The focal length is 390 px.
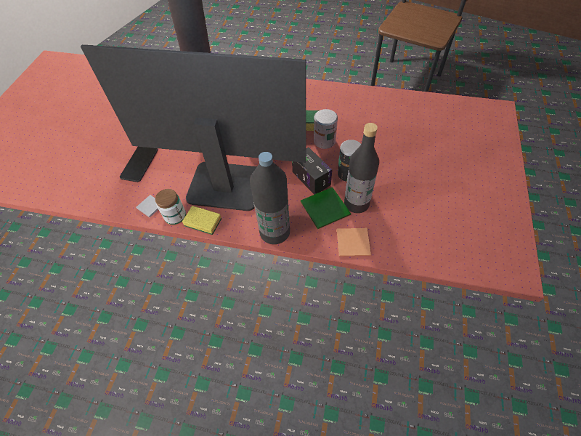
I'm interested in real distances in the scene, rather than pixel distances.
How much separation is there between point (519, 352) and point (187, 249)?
5.691 ft

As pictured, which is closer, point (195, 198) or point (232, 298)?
point (195, 198)

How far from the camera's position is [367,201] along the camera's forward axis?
1098mm

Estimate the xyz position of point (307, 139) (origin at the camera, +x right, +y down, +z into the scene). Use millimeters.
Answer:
(58, -264, 1308)

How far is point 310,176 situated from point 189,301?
1.171m

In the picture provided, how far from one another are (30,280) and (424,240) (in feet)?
6.754

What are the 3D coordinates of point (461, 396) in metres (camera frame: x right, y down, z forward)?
(0.752, 0.784, 1.703)

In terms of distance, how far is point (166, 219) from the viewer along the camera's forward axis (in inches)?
43.77

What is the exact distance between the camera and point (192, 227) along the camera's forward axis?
3.655ft

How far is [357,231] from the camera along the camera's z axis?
1096 millimetres

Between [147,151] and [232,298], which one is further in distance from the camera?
[232,298]

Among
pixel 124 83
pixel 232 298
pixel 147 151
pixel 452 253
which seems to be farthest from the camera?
pixel 232 298

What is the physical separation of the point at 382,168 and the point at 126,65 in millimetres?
773

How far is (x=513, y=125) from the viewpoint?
1.314 meters

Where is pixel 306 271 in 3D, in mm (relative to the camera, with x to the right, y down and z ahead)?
(87, 284, 2063)

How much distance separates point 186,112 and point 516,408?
1.786 meters

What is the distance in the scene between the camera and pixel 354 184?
3.409 ft

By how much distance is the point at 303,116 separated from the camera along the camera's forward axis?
3.019 ft

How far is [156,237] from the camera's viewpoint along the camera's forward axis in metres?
2.210

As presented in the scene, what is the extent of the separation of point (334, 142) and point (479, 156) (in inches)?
18.35

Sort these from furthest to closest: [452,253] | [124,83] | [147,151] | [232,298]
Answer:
[232,298], [147,151], [452,253], [124,83]

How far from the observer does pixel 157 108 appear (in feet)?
3.195
